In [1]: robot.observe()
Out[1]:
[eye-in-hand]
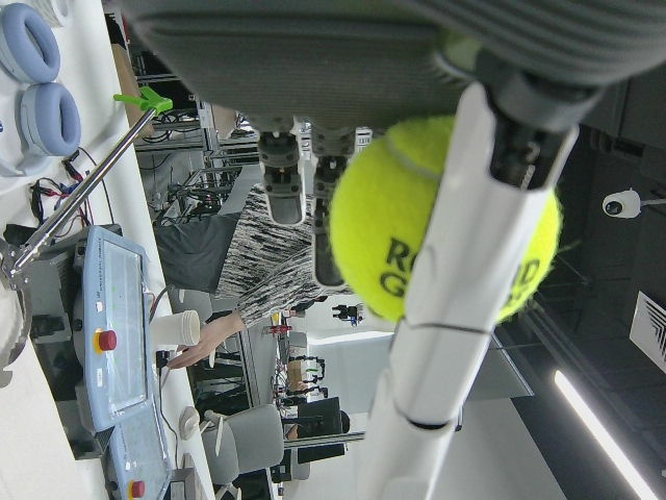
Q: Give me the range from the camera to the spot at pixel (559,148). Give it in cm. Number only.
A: 7.1
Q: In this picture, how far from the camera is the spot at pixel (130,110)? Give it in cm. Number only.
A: 121.9
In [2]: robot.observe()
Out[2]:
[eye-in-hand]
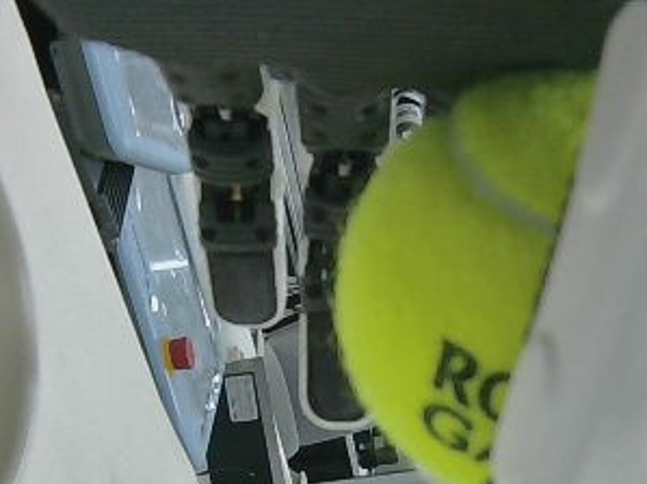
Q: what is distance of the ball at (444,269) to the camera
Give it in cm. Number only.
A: 10.1
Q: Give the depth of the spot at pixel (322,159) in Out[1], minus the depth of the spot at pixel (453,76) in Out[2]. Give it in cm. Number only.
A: 7.5
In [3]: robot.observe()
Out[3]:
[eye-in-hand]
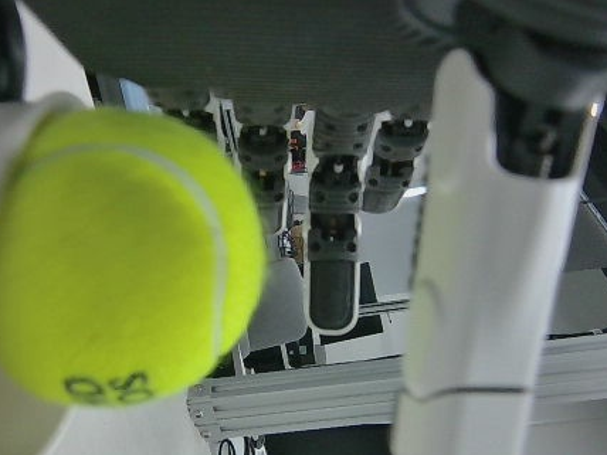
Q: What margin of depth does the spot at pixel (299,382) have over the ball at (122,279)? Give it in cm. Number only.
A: 53.0
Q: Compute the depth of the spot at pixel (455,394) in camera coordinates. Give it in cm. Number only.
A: 9.0
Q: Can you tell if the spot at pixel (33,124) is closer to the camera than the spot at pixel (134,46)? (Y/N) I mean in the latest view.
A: N
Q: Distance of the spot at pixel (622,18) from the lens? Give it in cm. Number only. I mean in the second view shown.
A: 7.7
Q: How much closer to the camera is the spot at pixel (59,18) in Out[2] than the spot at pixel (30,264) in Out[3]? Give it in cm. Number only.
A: 2.8
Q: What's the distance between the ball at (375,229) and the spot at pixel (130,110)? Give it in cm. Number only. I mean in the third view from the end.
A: 128.4
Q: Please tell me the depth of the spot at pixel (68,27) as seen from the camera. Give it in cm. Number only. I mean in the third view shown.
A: 8.8
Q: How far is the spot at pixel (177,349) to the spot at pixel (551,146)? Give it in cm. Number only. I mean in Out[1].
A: 135.9
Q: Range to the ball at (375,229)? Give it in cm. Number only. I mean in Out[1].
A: 9.9
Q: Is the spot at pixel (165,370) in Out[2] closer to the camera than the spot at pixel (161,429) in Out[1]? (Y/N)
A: Y
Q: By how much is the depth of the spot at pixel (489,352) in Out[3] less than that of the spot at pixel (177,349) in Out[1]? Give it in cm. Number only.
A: 122.9
